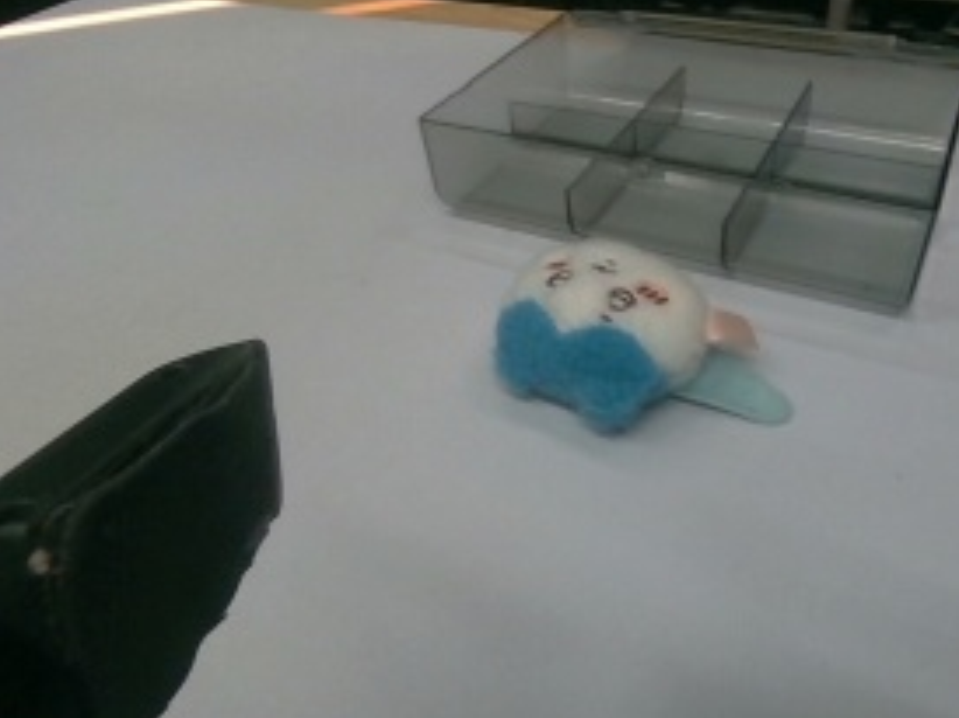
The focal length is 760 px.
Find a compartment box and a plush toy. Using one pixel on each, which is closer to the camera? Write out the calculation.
Compartment box: at (733, 145), depth ≈ 34.2 cm
Plush toy: at (617, 341), depth ≈ 20.9 cm
Depths: 20.9 < 34.2
Answer: plush toy
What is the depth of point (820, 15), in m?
1.72
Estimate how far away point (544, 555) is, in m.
0.19
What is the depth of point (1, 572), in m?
0.05
